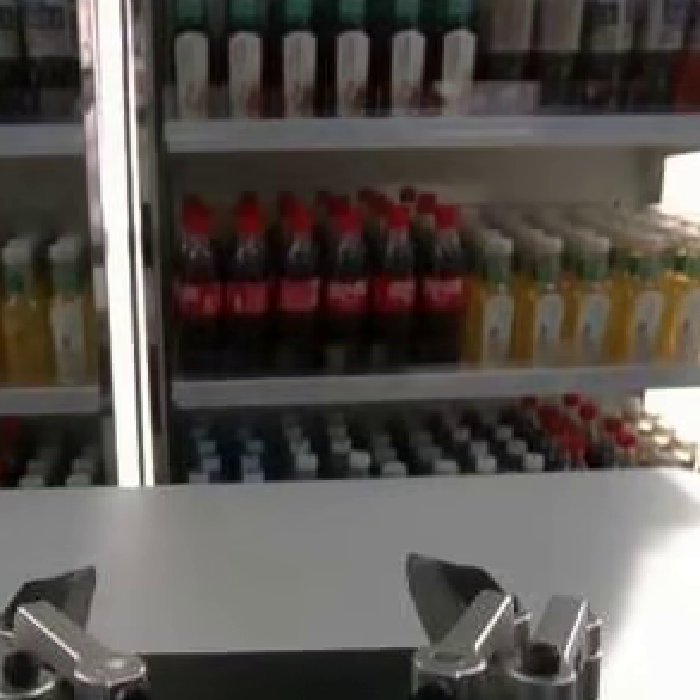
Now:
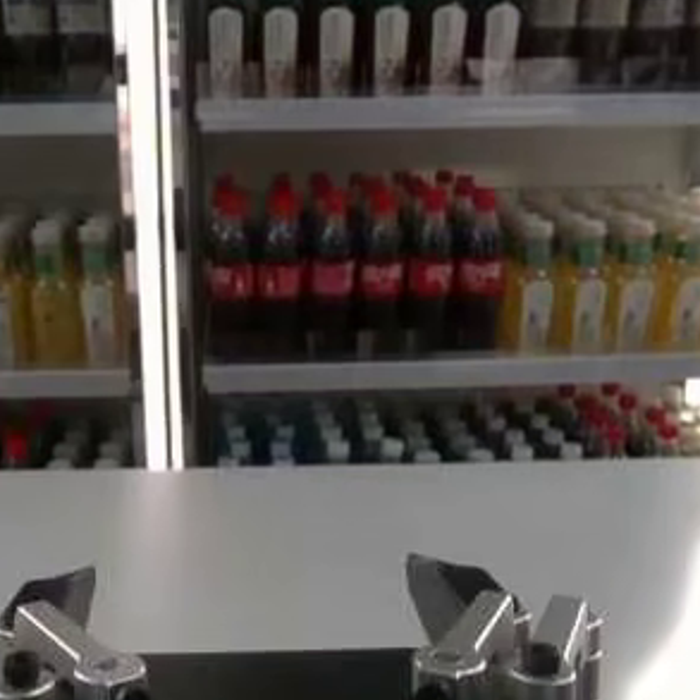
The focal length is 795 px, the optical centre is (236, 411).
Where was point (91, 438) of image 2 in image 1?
[63, 454]
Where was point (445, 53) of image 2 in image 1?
[405, 76]
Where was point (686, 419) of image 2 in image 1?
[645, 428]
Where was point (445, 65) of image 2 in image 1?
[405, 88]
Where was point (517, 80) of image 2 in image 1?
[475, 102]
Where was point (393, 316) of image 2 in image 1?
[358, 331]
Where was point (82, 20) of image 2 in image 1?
[50, 44]
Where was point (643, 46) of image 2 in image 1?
[595, 70]
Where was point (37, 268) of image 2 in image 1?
[7, 287]
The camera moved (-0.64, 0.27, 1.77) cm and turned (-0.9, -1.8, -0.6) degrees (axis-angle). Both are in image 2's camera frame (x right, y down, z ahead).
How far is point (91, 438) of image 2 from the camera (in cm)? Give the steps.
Same point in image 1: (63, 454)
Lens distortion: small
Corrected for the turn = (63, 454) rotated by (0.9, 1.8, 0.6) degrees = (89, 440)
Disparity in x = 89 − 91 = -2 px, too small to triangulate
Estimated depth ≈ 130.2 cm
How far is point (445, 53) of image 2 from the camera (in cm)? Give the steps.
Same point in image 1: (405, 76)
Lens distortion: small
Corrected for the turn = (405, 76) rotated by (0.9, 1.8, 0.6) degrees = (436, 61)
Disparity in x = 436 − 445 = -9 px, too small to triangulate
Estimated depth ≈ 105.5 cm
